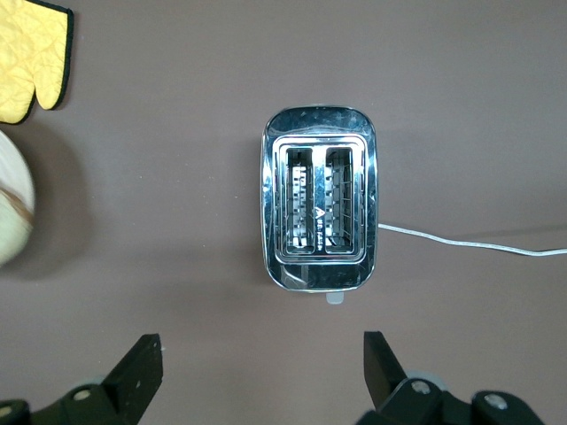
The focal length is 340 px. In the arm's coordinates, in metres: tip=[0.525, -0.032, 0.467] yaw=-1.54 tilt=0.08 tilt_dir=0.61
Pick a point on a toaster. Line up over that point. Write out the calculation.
Toaster: pixel (319, 210)
Spot straight below the gripper: (285, 247)
Gap right in the image ≈ 0.046 m
Gap up in the image ≈ 0.050 m
Image right, in the arm's axes = (cos(yaw), sin(yaw)) = (cos(-1.54), sin(-1.54)) = (0.031, -1.000)
Image up, in the arm's axes = (-sin(yaw), cos(yaw)) = (1.000, 0.031)
Move = gap right * image right + gap up * image up = 0.046 * (0.031, -1.000) + 0.050 * (1.000, 0.031) = (0.051, -0.044) m
Target = tip + move = (0.525, -0.032) + (0.051, -0.044) = (0.576, -0.076) m
Distance to move = sqrt(0.051^2 + (-0.044)^2) = 0.067 m
Lined up to begin with (within 0.02 m)? 0.067 >= 0.02, so no
